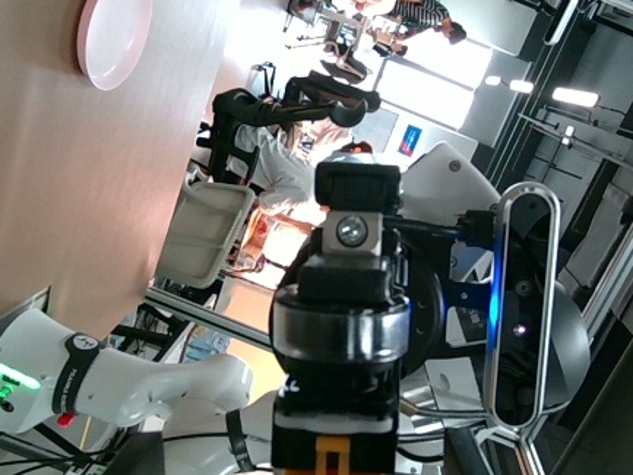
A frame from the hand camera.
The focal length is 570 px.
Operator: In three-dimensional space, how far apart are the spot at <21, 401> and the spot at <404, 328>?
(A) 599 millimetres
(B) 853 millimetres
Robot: (B)
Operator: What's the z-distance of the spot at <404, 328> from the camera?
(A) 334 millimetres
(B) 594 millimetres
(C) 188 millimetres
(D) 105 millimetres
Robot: (C)
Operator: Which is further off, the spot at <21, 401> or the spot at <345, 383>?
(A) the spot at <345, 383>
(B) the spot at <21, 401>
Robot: (B)
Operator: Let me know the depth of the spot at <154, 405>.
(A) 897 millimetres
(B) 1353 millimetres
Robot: (A)
